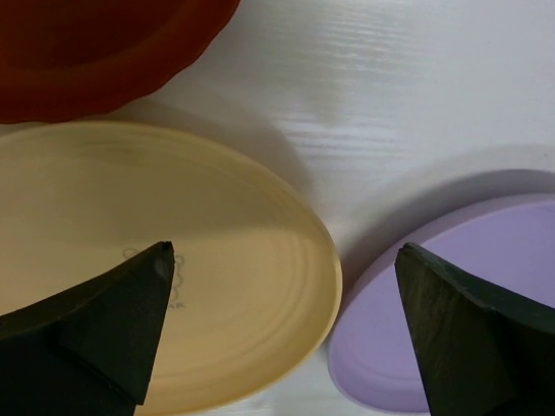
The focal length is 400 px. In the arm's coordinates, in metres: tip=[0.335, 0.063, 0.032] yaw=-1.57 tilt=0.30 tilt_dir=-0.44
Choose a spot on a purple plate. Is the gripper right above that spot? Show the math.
Purple plate: pixel (541, 245)
Going straight down, the gripper lands at: (274, 199)
Gap right in the image ≈ 0.160 m
Gap up in the image ≈ -0.056 m
Image right, in the arm's axes = (cos(yaw), sin(yaw)) = (cos(-1.57), sin(-1.57)) = (0.001, -1.000)
Image up, in the arm's axes = (-sin(yaw), cos(yaw)) = (1.000, 0.001)
Move = gap right × image right + gap up × image up = 0.160 × (0.001, -1.000) + (-0.056) × (1.000, 0.001) = (-0.056, -0.160) m
Goal = tip + move = (0.335, 0.063) + (-0.056, -0.160) = (0.279, -0.097) m
Length of the move = √((-0.056)² + (-0.160)²) = 0.170 m
Lined up (within 0.02 m)? 0.170 ≥ 0.02, so no
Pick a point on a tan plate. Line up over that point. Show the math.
Tan plate: pixel (61, 201)
Going straight down, the gripper lands at: (274, 199)
Gap right in the image ≈ -0.091 m
Gap up in the image ≈ 0.003 m
Image right, in the arm's axes = (cos(yaw), sin(yaw)) = (cos(-1.57), sin(-1.57)) = (0.001, -1.000)
Image up, in the arm's axes = (-sin(yaw), cos(yaw)) = (1.000, 0.001)
Move = gap right × image right + gap up × image up = -0.091 × (0.001, -1.000) + 0.003 × (1.000, 0.001) = (0.003, 0.091) m
Goal = tip + move = (0.335, 0.063) + (0.003, 0.091) = (0.338, 0.154) m
Length of the move = √(0.003² + 0.091²) = 0.091 m
Lined up before moving (within 0.02 m)? 0.091 ≥ 0.02, so no
